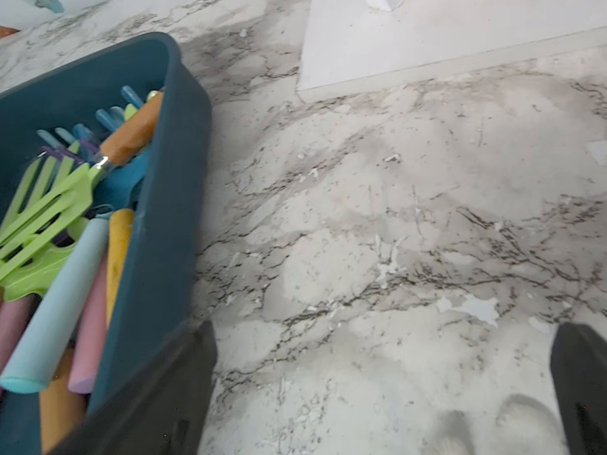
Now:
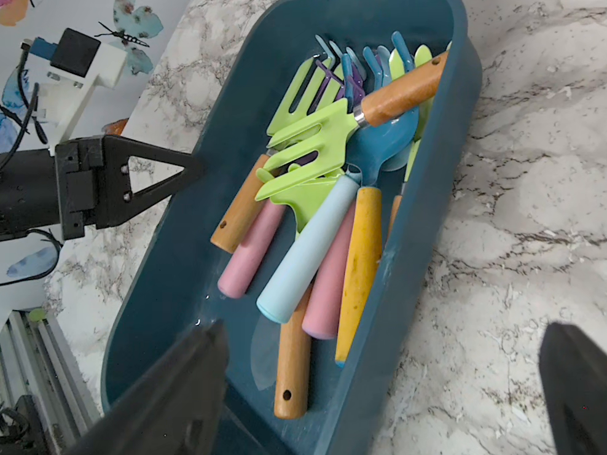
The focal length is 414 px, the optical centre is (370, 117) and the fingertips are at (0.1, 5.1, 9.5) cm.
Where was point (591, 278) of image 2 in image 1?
[348, 339]
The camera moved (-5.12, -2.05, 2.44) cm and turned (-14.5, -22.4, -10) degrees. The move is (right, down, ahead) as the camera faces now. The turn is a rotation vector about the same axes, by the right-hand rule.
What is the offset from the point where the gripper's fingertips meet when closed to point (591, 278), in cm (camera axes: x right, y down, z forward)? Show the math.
Same point in image 1: (348, 339)
Lens distortion: small
Corrected for the turn = (348, 339) rotated by (14.5, 22.4, 10) degrees = (481, 230)
Parallax in x = 481 - 591 = -110 px
Pixels from centre = 481 - 370 = 111 px
Depth = (focal length * move right - pixels from centre * move ahead) / parallax = (414 * (-5.12) - 111 * 2.44) / (-110) = (-2119.68 - 270.84) / (-110) = -2390.52 / (-110) = 21.7 cm
Right of the camera ≈ 11.6 cm
Down from the camera ≈ 7.9 cm
From the fingertips = (right, down, depth) - fingertips = (11.6, 7.9, 21.7) - (0.1, 5.1, 9.5) = (11.5, 2.8, 12.2) cm
Is that point where the fingertips would close? no
